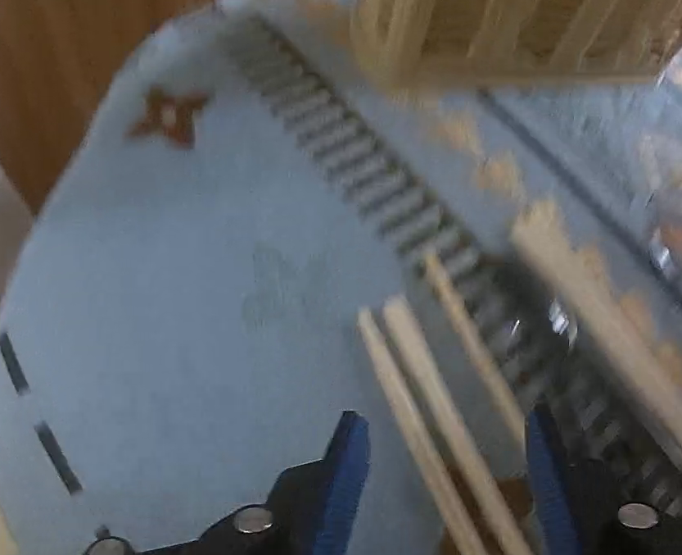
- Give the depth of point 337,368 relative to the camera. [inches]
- 6.5 in
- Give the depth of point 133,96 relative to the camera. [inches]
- 8.3 in
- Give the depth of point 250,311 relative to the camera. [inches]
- 6.7 in
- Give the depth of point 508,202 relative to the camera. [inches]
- 7.7 in
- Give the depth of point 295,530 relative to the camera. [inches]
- 3.0 in
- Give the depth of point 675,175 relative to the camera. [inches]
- 8.5 in
